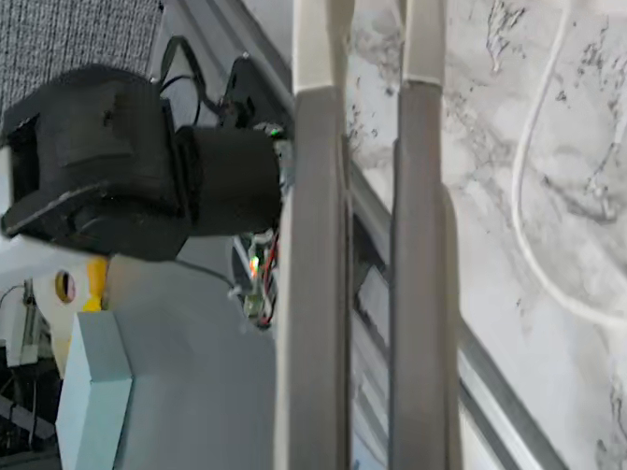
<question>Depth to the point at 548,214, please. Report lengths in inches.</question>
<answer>9.1 in</answer>
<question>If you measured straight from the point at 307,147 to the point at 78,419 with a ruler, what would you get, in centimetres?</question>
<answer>69.1 cm</answer>
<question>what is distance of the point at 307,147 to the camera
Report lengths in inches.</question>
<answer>3.4 in</answer>
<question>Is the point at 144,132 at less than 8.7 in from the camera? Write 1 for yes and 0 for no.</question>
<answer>0</answer>
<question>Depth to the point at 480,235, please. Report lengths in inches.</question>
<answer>10.3 in</answer>
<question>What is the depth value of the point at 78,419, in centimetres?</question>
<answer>70.6 cm</answer>
